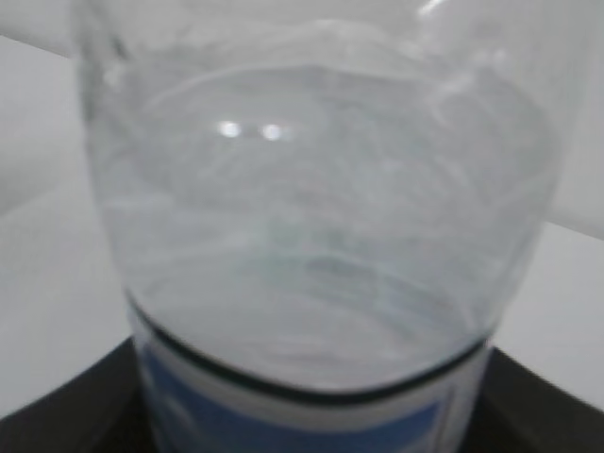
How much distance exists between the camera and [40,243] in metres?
0.319

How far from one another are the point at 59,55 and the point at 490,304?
0.586 metres

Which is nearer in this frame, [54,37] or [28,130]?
[28,130]

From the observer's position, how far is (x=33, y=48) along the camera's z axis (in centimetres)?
60.7

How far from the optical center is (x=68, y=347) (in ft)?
0.840

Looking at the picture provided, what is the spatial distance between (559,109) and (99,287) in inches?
13.99

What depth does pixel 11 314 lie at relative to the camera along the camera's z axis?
0.270 metres

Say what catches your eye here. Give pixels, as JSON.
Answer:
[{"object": "water", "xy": [311, 237]}]

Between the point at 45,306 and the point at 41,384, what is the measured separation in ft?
0.181

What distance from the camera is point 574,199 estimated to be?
0.394 metres

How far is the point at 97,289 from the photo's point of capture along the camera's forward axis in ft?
0.957

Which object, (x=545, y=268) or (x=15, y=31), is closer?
(x=545, y=268)

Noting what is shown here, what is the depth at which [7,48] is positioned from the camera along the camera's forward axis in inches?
23.44

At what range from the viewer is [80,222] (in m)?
0.342

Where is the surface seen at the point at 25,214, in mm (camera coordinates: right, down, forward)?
(-203, 4, 340)

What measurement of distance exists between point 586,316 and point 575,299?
0.015 metres

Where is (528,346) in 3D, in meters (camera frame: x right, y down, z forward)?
(0.137, 0.084, 0.285)

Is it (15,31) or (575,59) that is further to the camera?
(15,31)
